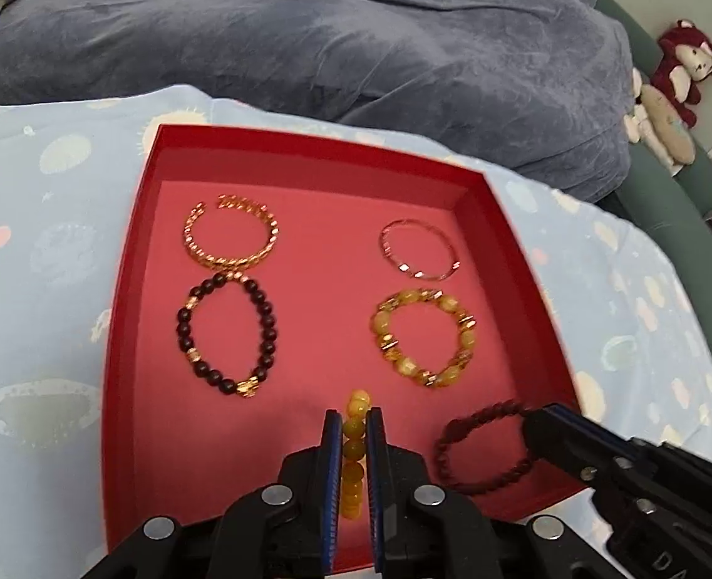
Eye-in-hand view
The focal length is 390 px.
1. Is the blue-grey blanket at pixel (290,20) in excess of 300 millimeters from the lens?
Yes.
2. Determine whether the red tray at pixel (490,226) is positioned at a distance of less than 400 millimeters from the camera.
Yes.
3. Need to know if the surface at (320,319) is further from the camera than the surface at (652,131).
No.
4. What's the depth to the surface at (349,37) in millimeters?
That's 637 millimeters.
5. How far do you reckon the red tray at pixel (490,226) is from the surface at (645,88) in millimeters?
Straight line: 1806 millimeters.
